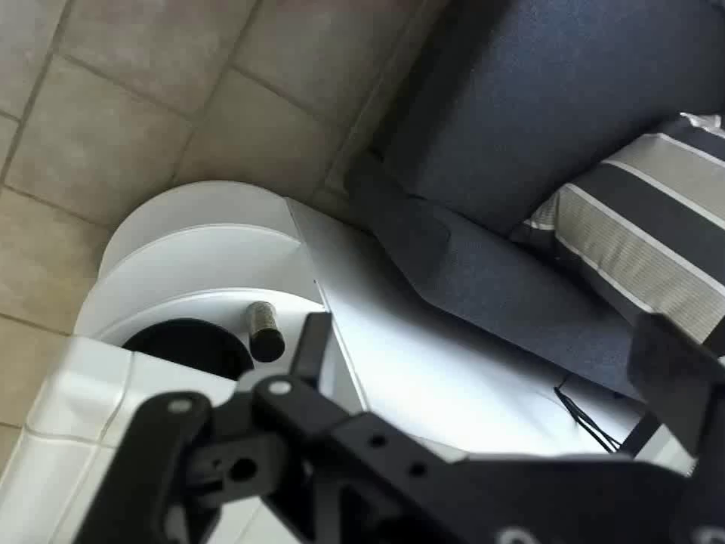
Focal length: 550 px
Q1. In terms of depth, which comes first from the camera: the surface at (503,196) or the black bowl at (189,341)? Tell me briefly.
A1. Looks like the black bowl at (189,341).

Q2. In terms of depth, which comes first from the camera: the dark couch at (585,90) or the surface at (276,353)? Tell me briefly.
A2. Looks like the surface at (276,353).

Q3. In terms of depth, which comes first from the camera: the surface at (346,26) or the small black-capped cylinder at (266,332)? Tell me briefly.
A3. Looks like the small black-capped cylinder at (266,332).

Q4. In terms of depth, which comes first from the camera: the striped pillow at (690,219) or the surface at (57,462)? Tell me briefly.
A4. Looks like the surface at (57,462).

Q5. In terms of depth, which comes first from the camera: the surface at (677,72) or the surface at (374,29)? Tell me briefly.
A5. Looks like the surface at (677,72).

